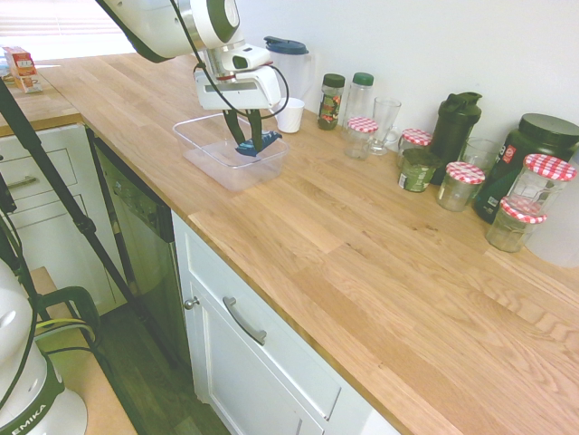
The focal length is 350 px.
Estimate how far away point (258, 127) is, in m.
0.76
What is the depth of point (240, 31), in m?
0.67
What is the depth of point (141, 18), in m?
0.55
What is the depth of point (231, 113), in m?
0.77
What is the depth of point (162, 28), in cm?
56.0
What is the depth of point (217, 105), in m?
0.76
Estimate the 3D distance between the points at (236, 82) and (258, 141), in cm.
13.2
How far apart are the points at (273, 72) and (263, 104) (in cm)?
6.4
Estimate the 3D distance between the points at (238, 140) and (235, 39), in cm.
21.4
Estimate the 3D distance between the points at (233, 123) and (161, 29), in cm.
24.9
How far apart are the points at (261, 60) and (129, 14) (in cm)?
23.0
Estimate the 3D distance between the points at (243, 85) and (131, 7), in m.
0.24
